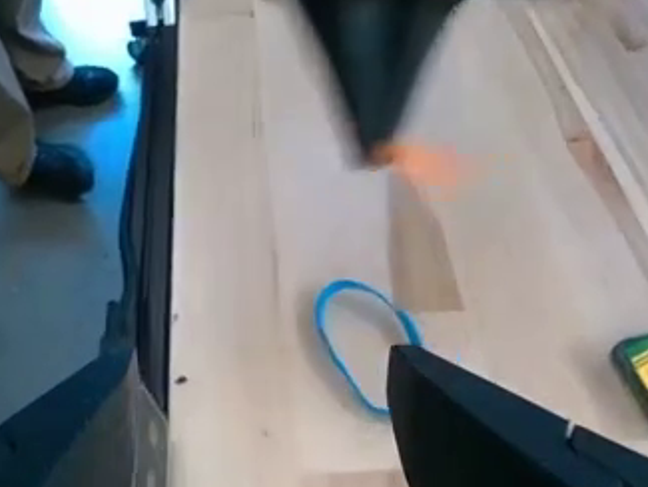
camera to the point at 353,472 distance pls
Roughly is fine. ~26 centimeters
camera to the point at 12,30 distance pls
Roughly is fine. ~138 centimeters
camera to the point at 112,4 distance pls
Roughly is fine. ~188 centimeters
